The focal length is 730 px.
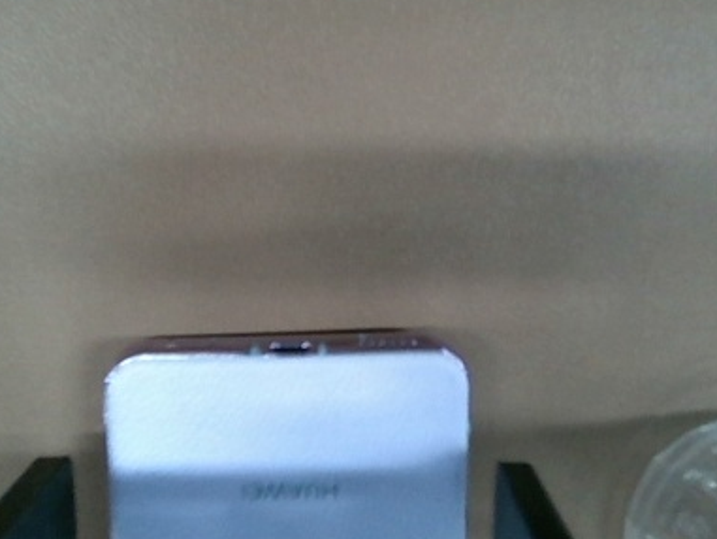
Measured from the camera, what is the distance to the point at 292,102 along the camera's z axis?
0.159 metres

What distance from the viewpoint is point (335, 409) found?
0.154 m

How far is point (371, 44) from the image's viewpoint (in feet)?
0.522

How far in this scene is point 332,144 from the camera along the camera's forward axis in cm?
16.2

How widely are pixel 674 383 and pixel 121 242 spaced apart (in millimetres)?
139

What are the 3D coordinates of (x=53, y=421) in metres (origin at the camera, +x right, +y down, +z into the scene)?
(-0.068, 0.034, 0.163)

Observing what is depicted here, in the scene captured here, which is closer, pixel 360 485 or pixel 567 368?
pixel 360 485

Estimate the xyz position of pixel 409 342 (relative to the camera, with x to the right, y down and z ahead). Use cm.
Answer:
(1.1, 1.6, 16.4)

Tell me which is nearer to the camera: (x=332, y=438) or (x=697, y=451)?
(x=332, y=438)

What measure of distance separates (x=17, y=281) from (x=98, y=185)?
0.027m

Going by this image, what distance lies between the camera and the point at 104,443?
0.166m

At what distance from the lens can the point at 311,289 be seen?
0.549 ft

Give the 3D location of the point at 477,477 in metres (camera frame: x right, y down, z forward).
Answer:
(0.029, 0.051, 0.183)

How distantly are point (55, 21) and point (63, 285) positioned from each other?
0.057 m

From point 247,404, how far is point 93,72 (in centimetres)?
7.7

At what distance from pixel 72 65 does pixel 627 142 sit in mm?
127

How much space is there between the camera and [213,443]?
0.499 feet

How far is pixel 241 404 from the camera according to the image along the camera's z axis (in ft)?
0.497

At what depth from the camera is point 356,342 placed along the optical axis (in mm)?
163

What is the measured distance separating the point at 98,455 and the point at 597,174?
5.22 inches
